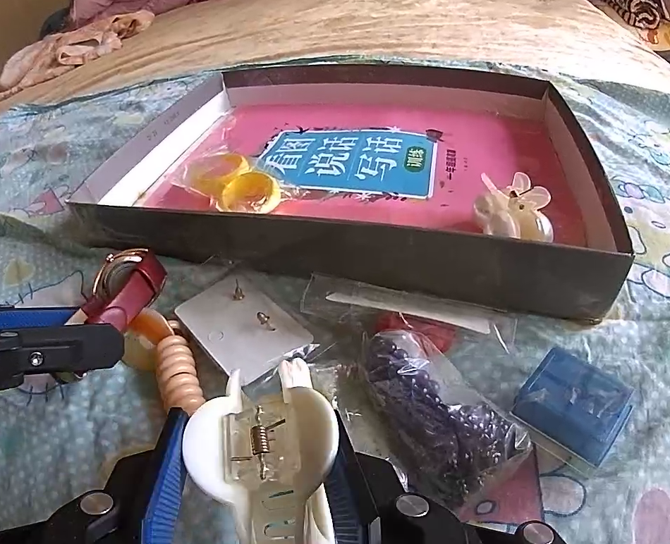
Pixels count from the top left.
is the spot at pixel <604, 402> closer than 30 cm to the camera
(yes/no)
yes
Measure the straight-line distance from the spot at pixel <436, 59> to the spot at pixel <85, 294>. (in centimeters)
45.6 cm
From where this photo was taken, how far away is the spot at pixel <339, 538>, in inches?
3.3 in
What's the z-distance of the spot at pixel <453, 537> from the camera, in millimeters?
68 mm
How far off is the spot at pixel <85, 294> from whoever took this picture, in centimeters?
21.8 cm
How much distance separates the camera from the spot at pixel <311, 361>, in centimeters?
17.2 cm
